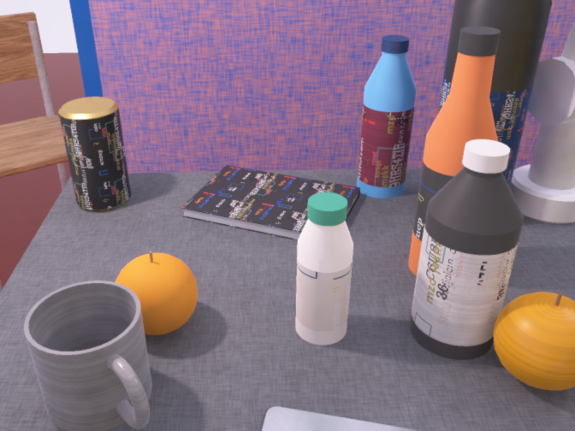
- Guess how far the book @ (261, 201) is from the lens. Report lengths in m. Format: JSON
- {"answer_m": 0.678}
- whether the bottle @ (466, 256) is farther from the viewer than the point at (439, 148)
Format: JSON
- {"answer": false}
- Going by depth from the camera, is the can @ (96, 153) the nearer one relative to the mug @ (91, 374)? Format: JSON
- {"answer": false}
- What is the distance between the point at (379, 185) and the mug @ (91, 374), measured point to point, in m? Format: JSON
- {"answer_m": 0.430}
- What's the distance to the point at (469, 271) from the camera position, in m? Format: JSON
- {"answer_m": 0.434}
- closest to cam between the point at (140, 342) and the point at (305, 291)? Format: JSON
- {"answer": "point at (140, 342)"}
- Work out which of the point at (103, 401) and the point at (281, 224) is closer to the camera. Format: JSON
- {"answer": "point at (103, 401)"}
